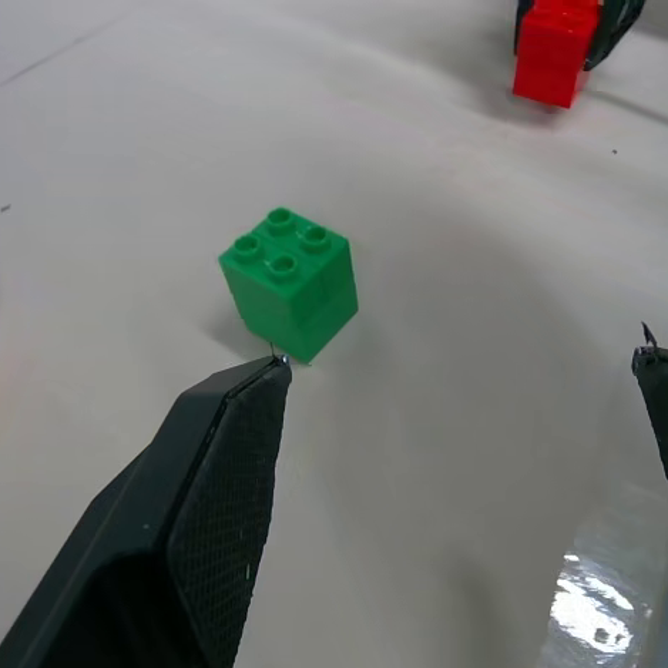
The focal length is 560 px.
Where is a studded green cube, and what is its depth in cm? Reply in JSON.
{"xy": [289, 277], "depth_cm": 17.8}
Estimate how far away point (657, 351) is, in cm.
10.1
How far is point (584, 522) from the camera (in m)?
0.171
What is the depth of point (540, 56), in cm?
25.7
